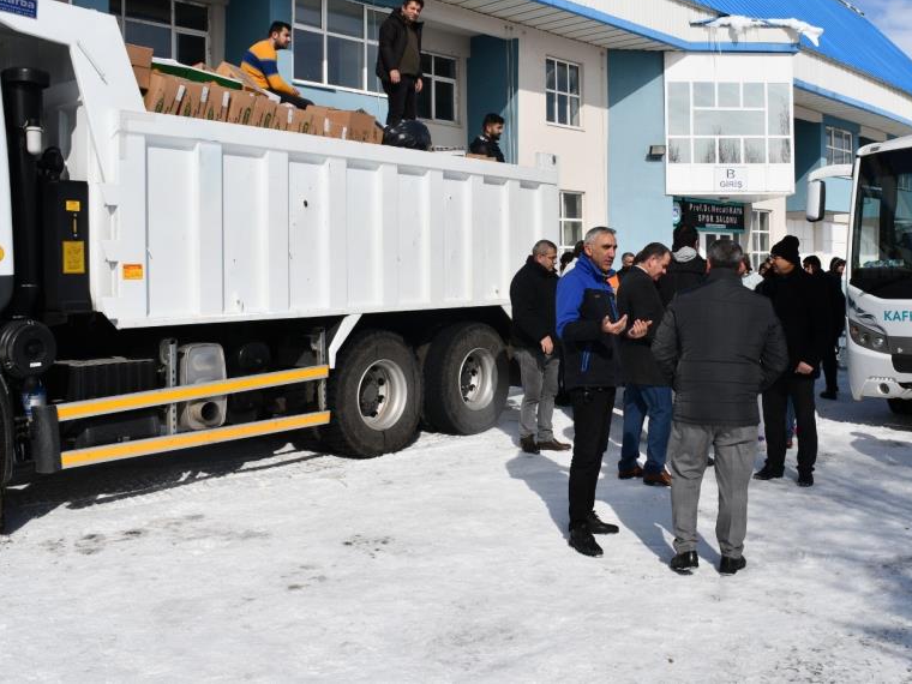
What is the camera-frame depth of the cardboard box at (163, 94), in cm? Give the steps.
Edges: (170, 74), (159, 112)
Actual size across the view ≈ 27.2 cm
Size in pixels = √((170 - 159)² + (112 - 74)²) = 40 px
Focal length ≈ 990 px
Distance from the camera = focal length · actual size / size in pixels = 990 · 27.2 / 40 = 673.2 cm
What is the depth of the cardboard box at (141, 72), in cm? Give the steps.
Edges: (129, 44), (146, 95)
Actual size across the view ≈ 37.2 cm
Size in pixels = √((146 - 129)² + (95 - 44)²) = 54 px
Distance from the camera = focal length · actual size / size in pixels = 990 · 37.2 / 54 = 682.0 cm
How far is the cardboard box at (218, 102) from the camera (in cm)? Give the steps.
Edges: (216, 84), (216, 120)
Actual size across the view ≈ 27.0 cm
Size in pixels = 120 - 84 = 36 px
Distance from the camera = focal length · actual size / size in pixels = 990 · 27.0 / 36 = 742.5 cm
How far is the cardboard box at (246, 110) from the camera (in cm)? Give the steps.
Edges: (228, 97), (263, 101)
Actual size across the view ≈ 25.9 cm
Size in pixels = √((263 - 228)² + (101 - 97)²) = 35 px
Distance from the camera = focal length · actual size / size in pixels = 990 · 25.9 / 35 = 732.6 cm
